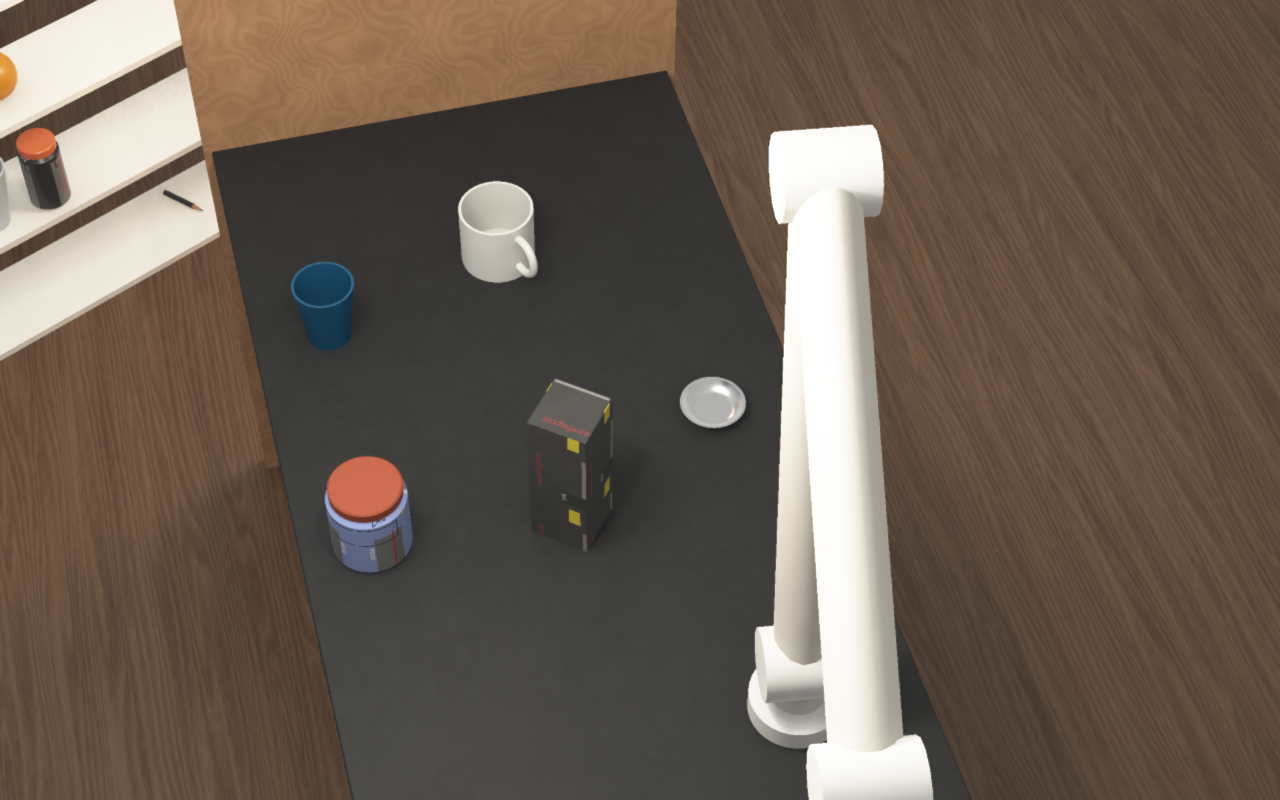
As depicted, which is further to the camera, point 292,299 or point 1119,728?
point 1119,728

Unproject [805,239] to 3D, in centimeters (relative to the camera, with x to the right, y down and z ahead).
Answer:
(13.8, -13.4, 182.0)

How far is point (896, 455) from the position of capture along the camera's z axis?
3372 millimetres

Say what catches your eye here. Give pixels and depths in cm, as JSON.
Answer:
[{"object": "mug", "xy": [497, 232], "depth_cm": 273.3}, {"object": "bowl", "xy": [712, 402], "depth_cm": 256.3}]

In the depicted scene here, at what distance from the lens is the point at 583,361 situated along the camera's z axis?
2.606 meters

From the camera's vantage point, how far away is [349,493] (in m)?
2.344

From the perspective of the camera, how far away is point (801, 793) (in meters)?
2.240

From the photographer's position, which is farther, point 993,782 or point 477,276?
point 993,782

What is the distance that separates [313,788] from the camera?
2992 millimetres

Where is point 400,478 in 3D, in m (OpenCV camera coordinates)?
(-0.259, 0.085, 2.358)

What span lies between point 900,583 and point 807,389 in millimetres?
1478

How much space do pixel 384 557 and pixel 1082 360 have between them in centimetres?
150.9

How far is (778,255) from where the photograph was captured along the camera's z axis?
11.933ft

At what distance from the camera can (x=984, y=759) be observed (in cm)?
303.3

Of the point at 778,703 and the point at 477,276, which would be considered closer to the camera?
the point at 778,703

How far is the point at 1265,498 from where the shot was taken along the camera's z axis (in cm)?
332.7

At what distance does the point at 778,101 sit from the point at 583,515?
65.51 inches

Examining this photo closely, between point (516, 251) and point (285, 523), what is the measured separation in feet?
2.682
